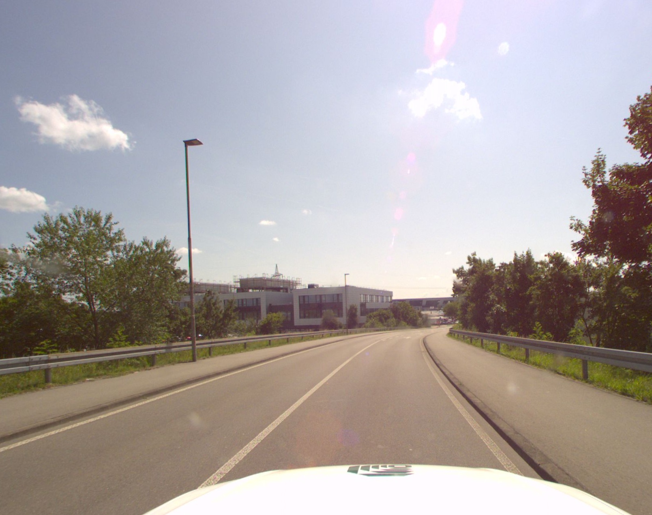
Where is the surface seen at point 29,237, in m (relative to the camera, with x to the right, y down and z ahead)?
(-10.52, -0.56, 15.96)

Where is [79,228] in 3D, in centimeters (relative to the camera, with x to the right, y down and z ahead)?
(-893, -90, 1611)

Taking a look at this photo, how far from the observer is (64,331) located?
14.5 meters

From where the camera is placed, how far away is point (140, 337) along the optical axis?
1681cm

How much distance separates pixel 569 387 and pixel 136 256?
1558 cm

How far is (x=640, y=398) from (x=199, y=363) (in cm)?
1316

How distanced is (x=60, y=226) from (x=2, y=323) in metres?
3.94

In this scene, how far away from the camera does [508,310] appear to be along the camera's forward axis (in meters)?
23.3

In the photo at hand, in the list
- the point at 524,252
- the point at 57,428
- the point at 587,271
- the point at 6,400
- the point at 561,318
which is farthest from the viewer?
the point at 524,252

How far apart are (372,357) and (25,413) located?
12.0 meters

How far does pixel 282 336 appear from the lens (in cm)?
2738

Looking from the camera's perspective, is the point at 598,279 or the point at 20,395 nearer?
the point at 20,395

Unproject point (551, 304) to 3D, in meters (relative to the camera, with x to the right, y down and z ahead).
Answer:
(12.20, 2.44, 19.68)

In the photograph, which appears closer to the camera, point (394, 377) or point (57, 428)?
point (57, 428)

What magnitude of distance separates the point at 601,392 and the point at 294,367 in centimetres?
926

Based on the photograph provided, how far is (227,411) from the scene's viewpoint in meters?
6.68

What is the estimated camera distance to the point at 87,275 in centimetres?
1457

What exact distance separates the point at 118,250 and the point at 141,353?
19.0ft

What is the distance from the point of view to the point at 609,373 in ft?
25.6

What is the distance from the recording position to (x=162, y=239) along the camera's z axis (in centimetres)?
1878

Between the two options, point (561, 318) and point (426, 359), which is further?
point (561, 318)

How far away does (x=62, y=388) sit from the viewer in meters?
9.37

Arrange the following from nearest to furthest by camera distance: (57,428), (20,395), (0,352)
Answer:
1. (57,428)
2. (20,395)
3. (0,352)
